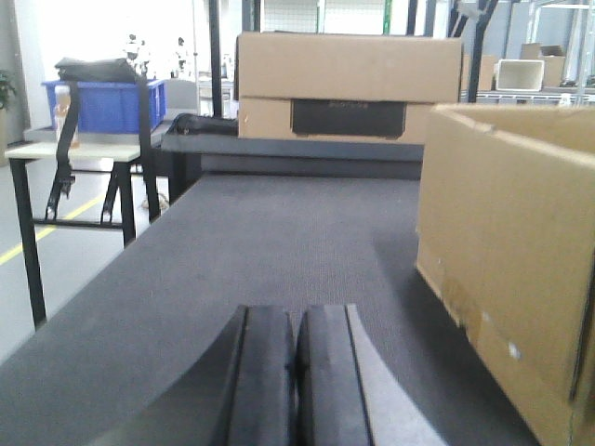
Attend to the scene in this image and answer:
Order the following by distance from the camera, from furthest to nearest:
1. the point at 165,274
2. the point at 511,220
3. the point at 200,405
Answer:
the point at 165,274 → the point at 511,220 → the point at 200,405

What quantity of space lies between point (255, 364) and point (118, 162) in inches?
55.42

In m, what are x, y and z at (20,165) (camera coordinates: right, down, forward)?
(-0.806, -0.109, 1.406)

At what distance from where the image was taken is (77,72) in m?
1.503

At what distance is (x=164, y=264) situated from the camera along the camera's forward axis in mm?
562

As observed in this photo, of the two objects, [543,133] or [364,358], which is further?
[543,133]

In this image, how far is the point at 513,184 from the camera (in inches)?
12.71

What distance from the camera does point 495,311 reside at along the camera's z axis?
0.359 metres

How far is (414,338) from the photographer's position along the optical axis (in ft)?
1.366

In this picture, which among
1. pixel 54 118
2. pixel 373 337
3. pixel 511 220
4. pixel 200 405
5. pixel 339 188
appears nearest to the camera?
pixel 200 405

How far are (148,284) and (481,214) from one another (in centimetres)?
34.9

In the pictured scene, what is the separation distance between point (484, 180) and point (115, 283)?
0.392 m

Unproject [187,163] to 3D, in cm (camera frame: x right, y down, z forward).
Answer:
(-23.7, -9.2, 109.4)

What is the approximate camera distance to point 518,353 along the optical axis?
0.325 meters

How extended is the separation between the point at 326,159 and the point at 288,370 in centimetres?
94.3

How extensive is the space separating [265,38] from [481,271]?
738 millimetres

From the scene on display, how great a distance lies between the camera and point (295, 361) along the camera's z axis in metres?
0.087

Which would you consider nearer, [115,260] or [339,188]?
[115,260]

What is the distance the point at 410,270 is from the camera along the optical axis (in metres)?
0.552

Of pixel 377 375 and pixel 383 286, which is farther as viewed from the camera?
pixel 383 286

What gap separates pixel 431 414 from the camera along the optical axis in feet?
1.076

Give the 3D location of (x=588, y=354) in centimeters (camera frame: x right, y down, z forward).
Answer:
(16.8, 8.5, 25.8)

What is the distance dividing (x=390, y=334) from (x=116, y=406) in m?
0.237
